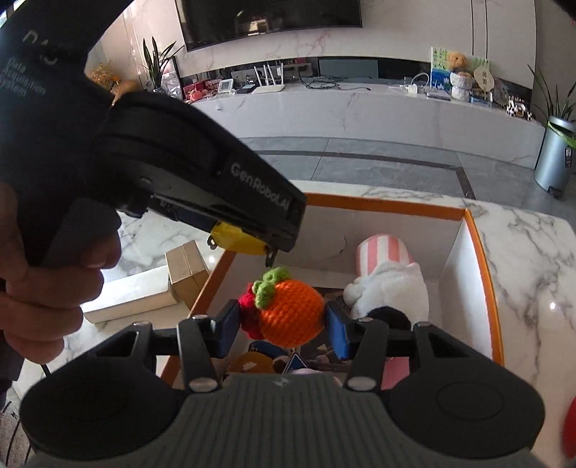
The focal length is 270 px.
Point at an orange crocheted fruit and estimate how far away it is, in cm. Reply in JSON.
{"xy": [292, 319], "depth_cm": 10.8}
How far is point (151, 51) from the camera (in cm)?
155.2
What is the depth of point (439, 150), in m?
1.324
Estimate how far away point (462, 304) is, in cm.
20.1
